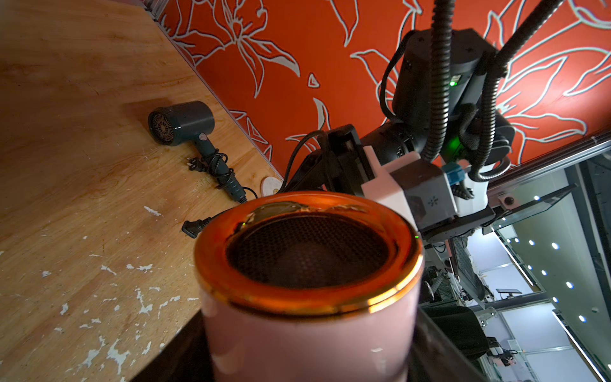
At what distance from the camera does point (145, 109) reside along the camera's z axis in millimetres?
453

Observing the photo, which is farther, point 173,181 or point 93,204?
point 173,181

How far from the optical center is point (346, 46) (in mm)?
587

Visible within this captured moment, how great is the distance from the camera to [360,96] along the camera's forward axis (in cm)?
64.1

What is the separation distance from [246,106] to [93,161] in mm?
469

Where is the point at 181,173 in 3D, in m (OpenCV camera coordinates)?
(-0.261, -0.035, 0.457)

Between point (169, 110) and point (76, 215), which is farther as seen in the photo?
point (169, 110)

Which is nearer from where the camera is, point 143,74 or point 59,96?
point 59,96

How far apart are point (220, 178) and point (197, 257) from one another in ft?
1.55

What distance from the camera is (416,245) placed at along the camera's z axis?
0.07m

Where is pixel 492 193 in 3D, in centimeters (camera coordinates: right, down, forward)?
(59.5, 0.8, 67.2)

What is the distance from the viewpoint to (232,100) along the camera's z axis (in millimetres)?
732

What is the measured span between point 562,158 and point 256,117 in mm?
920

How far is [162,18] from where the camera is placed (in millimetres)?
649

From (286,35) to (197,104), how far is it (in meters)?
0.33

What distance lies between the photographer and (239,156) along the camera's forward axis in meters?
0.63

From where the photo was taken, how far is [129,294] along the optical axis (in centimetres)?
31.4

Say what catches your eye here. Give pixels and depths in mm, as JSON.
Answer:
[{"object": "dark hair dryer", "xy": [181, 122], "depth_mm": 431}]
